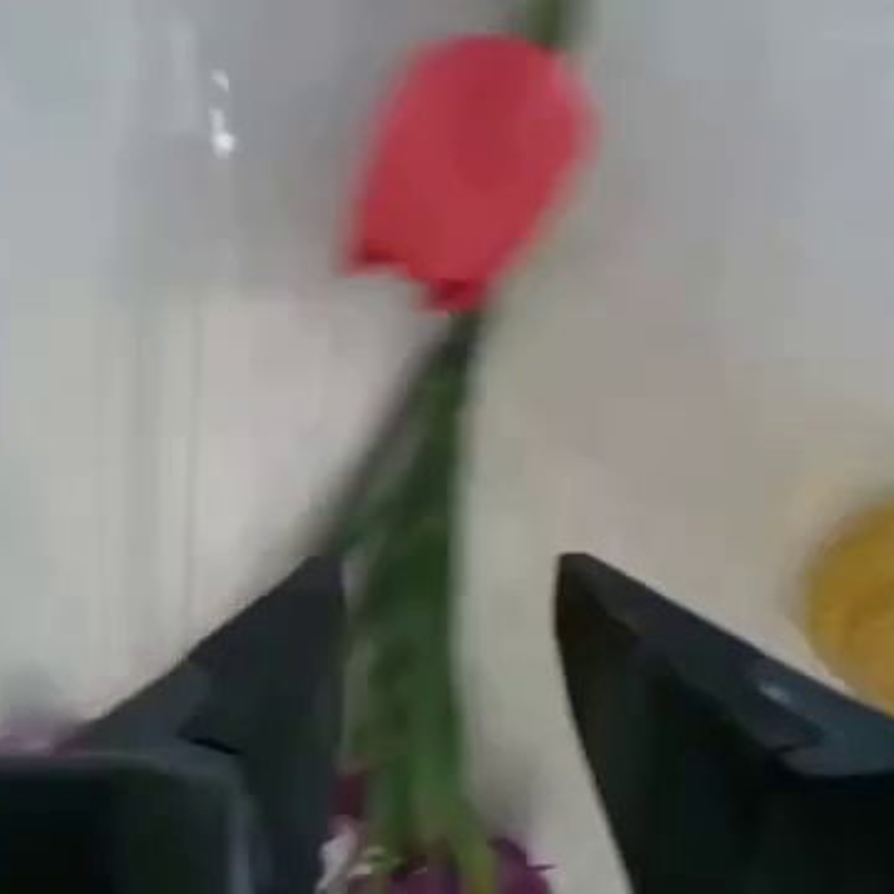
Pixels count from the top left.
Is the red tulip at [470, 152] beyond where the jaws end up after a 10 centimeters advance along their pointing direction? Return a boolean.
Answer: False
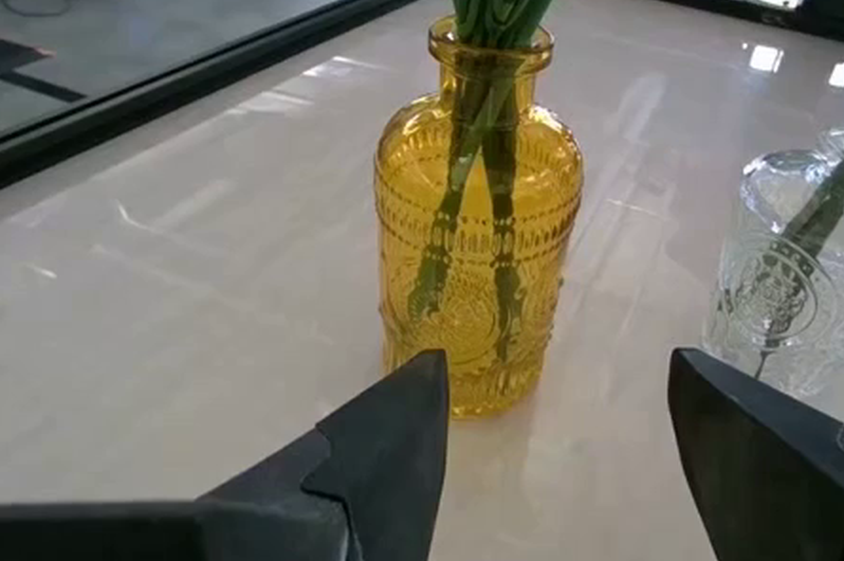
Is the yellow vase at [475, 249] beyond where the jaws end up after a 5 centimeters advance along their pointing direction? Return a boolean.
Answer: True
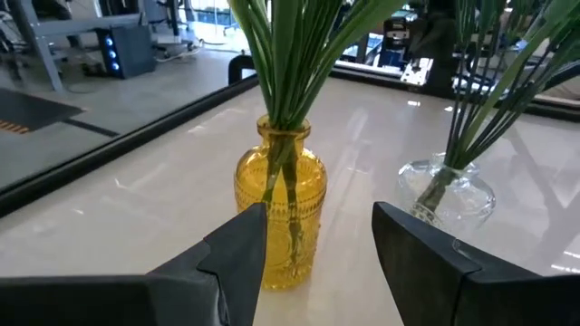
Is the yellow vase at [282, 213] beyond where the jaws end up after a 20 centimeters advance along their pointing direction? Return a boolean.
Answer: False
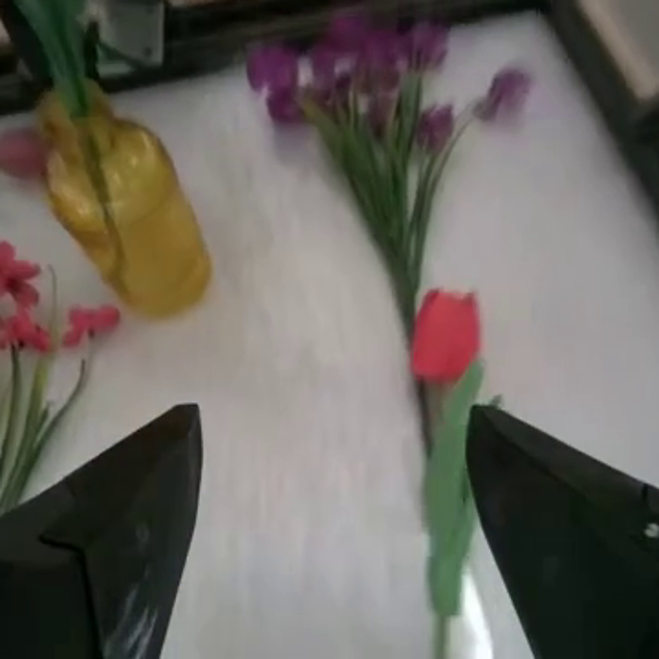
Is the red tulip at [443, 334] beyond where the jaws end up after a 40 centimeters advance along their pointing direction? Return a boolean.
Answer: False
